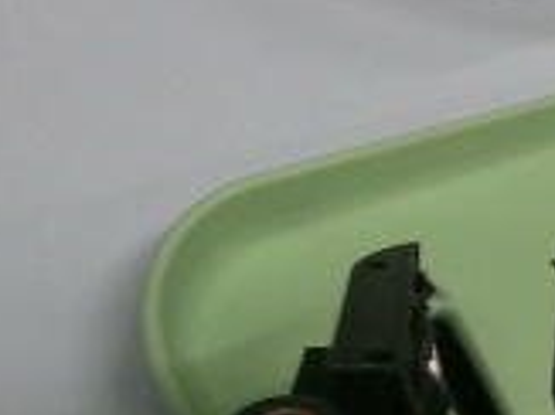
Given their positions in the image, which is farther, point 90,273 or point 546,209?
point 546,209

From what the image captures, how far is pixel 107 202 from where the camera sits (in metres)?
0.17

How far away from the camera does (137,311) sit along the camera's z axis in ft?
0.49

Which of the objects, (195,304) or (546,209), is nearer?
(195,304)

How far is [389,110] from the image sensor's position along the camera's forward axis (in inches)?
7.74

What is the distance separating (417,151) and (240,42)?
62 mm

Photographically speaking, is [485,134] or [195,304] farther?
[485,134]

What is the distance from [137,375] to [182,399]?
0.70 inches

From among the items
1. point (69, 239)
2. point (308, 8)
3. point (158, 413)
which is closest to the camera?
point (158, 413)

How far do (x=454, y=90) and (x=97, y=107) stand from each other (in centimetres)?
9.3

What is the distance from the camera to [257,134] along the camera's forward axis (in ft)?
0.60

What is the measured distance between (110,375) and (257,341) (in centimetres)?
2.7

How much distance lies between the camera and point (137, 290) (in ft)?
0.50

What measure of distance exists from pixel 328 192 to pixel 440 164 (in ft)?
0.10

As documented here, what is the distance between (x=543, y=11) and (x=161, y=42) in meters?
0.12

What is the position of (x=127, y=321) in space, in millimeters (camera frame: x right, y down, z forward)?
(-28, 22, 147)

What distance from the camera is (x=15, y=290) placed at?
0.487ft

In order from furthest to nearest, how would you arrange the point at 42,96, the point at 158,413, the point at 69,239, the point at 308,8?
the point at 308,8, the point at 42,96, the point at 69,239, the point at 158,413

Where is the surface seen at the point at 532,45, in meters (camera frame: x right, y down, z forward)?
(0.080, -0.051, 0.227)

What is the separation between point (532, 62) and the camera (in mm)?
221

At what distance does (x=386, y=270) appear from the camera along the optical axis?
0.324 feet

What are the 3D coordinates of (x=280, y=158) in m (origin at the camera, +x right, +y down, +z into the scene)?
(0.002, -0.011, 0.180)

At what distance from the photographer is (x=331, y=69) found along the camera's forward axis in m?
0.20
